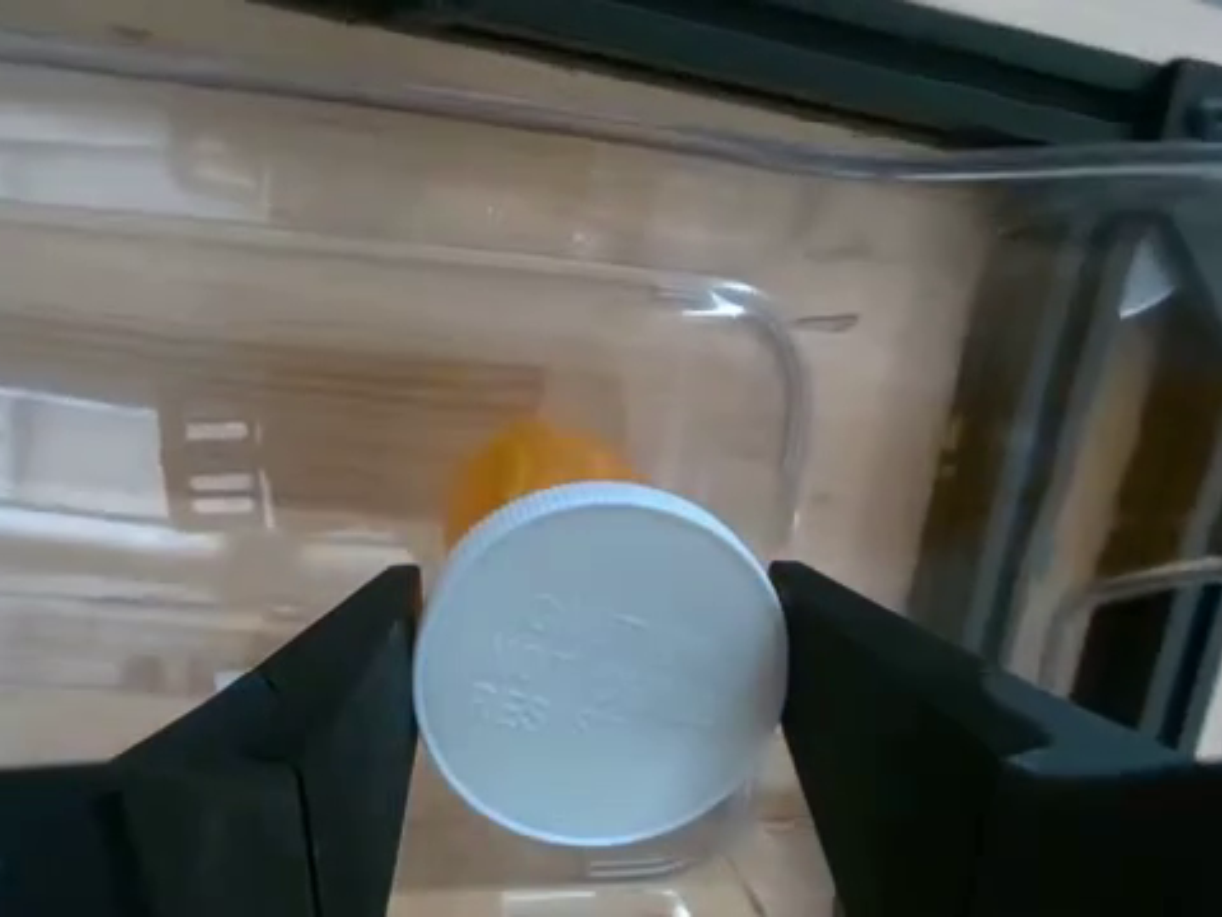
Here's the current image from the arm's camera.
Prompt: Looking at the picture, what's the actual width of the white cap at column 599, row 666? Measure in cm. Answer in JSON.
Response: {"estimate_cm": 4.2}

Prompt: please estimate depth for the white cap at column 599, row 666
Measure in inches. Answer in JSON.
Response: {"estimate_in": 3.6}

